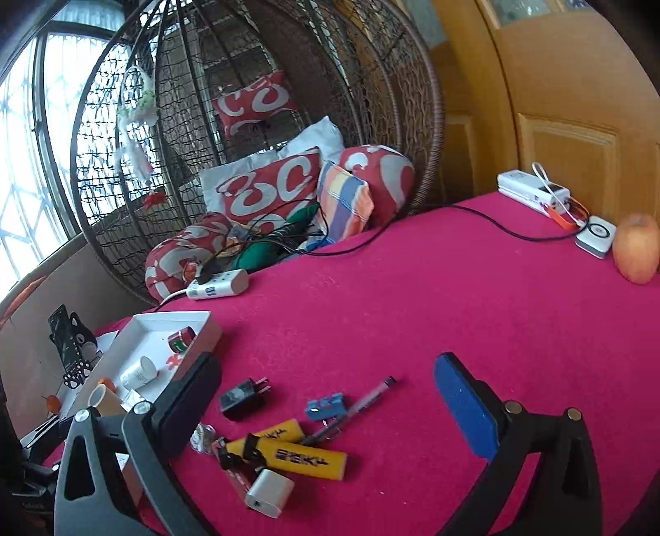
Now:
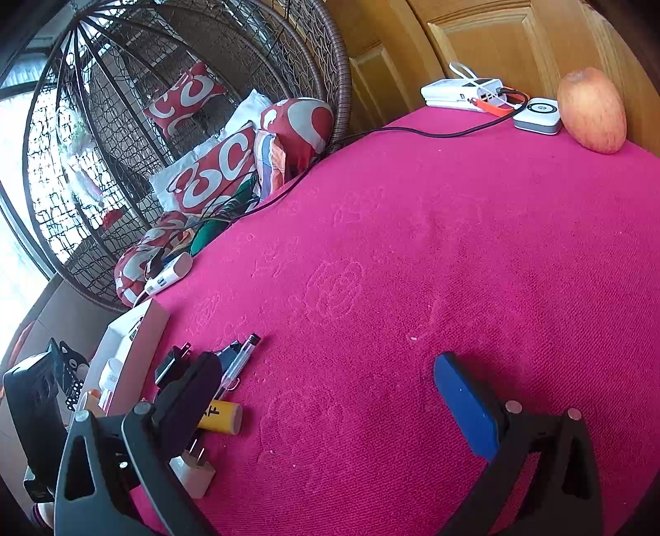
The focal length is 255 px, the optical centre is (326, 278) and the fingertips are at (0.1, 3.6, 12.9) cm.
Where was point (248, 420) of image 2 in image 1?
[353, 467]
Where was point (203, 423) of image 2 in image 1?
[310, 471]
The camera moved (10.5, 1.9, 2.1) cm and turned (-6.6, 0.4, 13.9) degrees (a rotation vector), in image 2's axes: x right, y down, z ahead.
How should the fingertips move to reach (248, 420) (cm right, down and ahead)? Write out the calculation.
Match in image 1: (353, 467)
Lens distortion: too large to triangulate
Depth by eye ≈ 15.0 cm
Right of the camera ≈ -5.4 cm
Down from the camera ≈ 9.7 cm
Offset = (right, down, depth) - fingertips = (-5.4, 9.7, 15.0) - (0.1, 3.6, 12.9) = (-5.5, 6.1, 2.1) cm
Between the fingers? no
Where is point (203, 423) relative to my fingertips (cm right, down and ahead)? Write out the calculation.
Match in image 1: (310, 471)
Lens distortion: too large to triangulate
Depth by eye ≈ 14.4 cm
Right of the camera ≈ -8.8 cm
Down from the camera ≈ 10.3 cm
Offset = (right, down, depth) - fingertips = (-8.8, 10.3, 14.4) - (0.1, 3.6, 12.9) = (-8.9, 6.7, 1.5) cm
Between the fingers? no
